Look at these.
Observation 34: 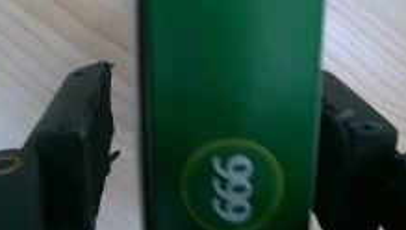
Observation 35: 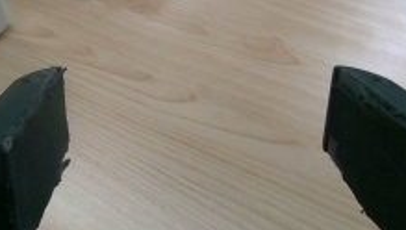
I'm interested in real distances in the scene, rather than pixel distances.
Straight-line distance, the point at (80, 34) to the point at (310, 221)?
19.2 cm
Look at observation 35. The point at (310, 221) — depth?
20.8 cm
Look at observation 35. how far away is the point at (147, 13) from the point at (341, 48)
14.2 cm
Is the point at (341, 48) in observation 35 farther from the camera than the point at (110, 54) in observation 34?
Yes
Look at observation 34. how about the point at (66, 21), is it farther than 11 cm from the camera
Yes
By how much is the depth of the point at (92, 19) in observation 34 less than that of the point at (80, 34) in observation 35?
9.1 cm
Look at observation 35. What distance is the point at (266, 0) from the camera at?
31.4 cm
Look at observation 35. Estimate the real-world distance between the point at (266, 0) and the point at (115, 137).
16.5 cm
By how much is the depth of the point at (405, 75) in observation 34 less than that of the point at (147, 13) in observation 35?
8.2 cm
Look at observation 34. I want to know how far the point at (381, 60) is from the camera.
21.3 cm
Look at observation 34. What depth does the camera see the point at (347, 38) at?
20.7 cm
